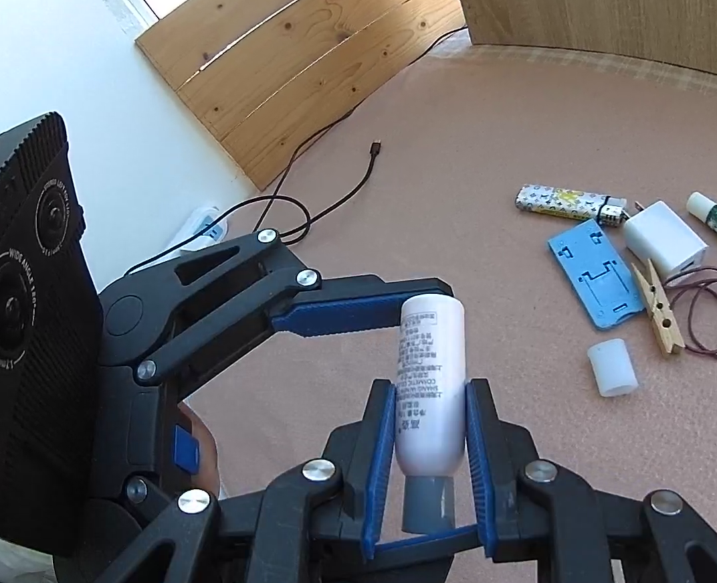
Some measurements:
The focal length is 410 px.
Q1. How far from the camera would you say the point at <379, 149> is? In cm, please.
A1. 44.7 centimetres.

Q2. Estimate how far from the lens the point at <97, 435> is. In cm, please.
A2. 10.0 centimetres.

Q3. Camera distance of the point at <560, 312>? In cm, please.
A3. 23.0 centimetres.

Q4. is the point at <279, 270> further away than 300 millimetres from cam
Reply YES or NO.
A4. NO.

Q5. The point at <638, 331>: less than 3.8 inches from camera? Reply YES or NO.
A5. NO.

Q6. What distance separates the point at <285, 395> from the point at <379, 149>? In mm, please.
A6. 286 millimetres.

